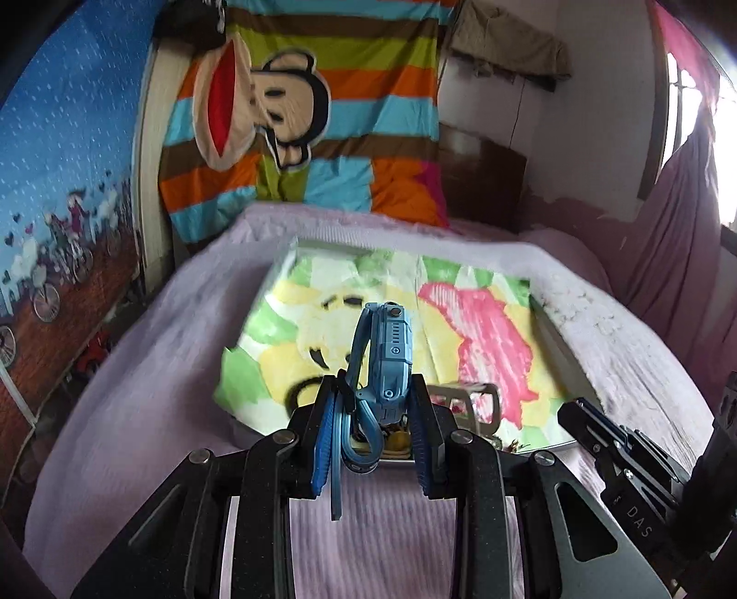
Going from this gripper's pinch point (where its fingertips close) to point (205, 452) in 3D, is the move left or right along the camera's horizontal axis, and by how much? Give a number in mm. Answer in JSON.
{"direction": "left", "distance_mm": 48}

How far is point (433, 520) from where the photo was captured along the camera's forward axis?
13.9cm

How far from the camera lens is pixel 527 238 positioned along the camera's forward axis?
42.56 inches

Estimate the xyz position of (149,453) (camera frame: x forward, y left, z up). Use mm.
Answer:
(114, 131, -85)

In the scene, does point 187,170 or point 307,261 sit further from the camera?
point 187,170

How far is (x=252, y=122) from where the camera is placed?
2.917 ft

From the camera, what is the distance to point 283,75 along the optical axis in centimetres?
91.9

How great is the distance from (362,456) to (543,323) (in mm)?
342

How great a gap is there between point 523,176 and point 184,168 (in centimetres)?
181.4

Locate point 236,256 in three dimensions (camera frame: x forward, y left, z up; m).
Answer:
(0.374, 0.193, 0.078)

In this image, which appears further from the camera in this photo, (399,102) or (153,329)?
(399,102)

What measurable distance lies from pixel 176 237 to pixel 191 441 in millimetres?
1254

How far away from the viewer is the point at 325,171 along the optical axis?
1.049m

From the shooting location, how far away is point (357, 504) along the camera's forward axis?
0.467 ft

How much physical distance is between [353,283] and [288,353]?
127 millimetres

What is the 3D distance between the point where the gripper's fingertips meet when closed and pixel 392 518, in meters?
0.093

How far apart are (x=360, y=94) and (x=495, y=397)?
55.27 inches

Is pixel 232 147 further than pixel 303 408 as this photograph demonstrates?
Yes

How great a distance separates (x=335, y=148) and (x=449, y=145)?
0.659m

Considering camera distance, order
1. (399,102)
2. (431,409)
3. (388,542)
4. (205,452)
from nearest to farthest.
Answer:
1. (205,452)
2. (431,409)
3. (388,542)
4. (399,102)

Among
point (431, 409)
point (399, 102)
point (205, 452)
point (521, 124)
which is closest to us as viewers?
point (205, 452)

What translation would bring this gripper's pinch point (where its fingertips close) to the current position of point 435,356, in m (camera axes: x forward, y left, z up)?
(0.135, -0.063, -0.010)

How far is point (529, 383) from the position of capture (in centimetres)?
26.8

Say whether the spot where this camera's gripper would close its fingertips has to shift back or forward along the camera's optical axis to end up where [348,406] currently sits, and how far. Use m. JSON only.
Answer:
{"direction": "back", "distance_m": 0.029}

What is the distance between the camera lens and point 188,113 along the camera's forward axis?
76.4 centimetres

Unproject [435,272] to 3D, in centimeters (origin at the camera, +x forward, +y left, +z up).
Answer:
(34.8, -8.2, 4.8)

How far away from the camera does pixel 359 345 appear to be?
0.123m
